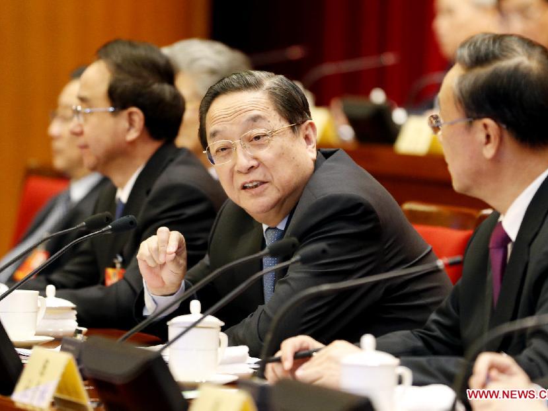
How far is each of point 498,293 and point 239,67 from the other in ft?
15.3

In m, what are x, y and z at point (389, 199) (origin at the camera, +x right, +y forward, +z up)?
(0.29, 4.84, 0.01)

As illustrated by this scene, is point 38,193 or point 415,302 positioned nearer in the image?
point 415,302

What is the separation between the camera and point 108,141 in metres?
6.84

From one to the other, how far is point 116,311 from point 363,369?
303 cm

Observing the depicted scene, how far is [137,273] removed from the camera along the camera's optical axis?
19.3 feet

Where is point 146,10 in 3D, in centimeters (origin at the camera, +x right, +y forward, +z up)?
(-103, 1554, 157)

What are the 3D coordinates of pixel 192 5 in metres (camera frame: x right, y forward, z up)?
(-0.69, 16.30, 1.69)

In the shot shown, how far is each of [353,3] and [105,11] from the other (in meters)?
2.80

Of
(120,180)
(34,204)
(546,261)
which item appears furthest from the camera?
(34,204)

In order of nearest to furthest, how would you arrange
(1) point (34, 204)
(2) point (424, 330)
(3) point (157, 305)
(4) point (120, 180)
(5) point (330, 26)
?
(2) point (424, 330), (3) point (157, 305), (4) point (120, 180), (1) point (34, 204), (5) point (330, 26)

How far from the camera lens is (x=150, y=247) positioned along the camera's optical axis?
5102 mm

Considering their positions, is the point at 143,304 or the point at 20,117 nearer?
the point at 143,304

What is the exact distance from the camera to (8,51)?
1416 cm

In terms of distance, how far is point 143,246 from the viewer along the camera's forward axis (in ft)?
16.9

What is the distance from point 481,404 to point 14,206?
1181cm

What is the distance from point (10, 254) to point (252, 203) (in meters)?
4.39

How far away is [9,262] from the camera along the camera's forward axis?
182 inches

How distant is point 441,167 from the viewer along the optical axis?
8851 mm

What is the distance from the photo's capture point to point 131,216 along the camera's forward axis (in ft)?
14.8

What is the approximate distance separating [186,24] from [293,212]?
1131cm

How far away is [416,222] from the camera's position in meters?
5.98

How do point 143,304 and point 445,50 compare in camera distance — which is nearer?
point 143,304
